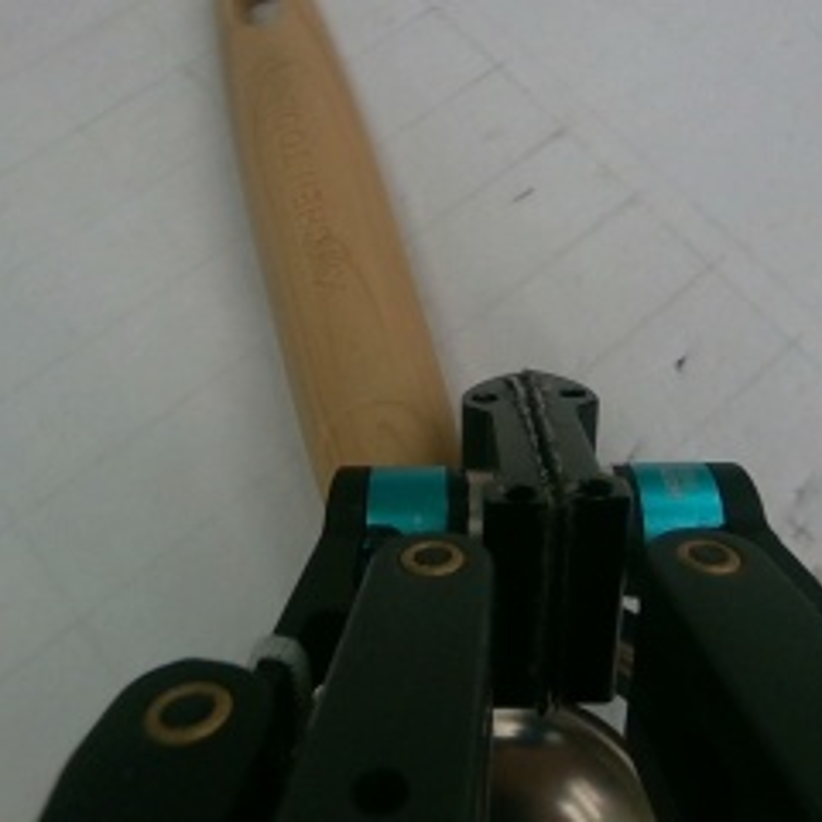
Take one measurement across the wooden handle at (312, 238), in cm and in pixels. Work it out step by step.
Real size: about 2.2 cm
Edge pixels: (261, 254), (389, 216)
Size in pixels = sqrt((389 - 261)^2 + (254 - 216)^2) = 134 px
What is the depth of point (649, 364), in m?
0.125
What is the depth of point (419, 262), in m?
0.131
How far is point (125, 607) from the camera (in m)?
0.109
